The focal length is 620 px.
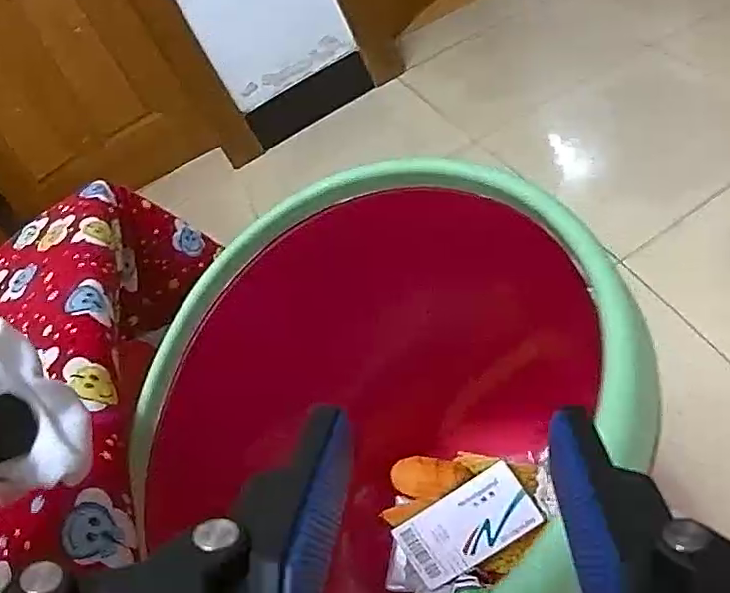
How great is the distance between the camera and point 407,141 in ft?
4.530

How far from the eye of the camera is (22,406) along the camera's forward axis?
0.525 ft

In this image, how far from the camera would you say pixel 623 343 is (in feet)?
0.571

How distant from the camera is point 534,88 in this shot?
51.93 inches

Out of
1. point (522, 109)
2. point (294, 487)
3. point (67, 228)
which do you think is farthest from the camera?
point (522, 109)

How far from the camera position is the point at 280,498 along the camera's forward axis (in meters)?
0.093

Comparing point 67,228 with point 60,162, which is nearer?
point 67,228

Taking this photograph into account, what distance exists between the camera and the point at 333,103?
1.613 m

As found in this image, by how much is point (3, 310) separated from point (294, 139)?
4.319 ft

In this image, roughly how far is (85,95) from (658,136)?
1.534 meters

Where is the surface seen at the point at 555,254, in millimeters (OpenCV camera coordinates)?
(76, -17, 237)

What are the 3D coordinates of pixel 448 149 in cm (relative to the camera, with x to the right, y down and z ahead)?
(17.7, -31.7, 128.8)

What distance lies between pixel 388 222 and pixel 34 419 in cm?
19.6

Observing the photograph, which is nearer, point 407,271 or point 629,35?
point 407,271

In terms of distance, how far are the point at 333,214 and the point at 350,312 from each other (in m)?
0.062

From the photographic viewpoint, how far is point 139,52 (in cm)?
154.0

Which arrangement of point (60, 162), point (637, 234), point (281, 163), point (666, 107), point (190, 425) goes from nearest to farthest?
point (190, 425)
point (637, 234)
point (666, 107)
point (281, 163)
point (60, 162)

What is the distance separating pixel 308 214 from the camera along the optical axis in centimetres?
31.4

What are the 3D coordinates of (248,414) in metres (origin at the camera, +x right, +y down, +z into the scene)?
(-0.067, 0.067, 0.343)

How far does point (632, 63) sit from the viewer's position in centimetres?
123.2

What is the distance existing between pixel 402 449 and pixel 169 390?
0.182 m

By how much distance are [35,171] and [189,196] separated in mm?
605

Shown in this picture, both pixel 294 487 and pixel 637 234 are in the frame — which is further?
pixel 637 234
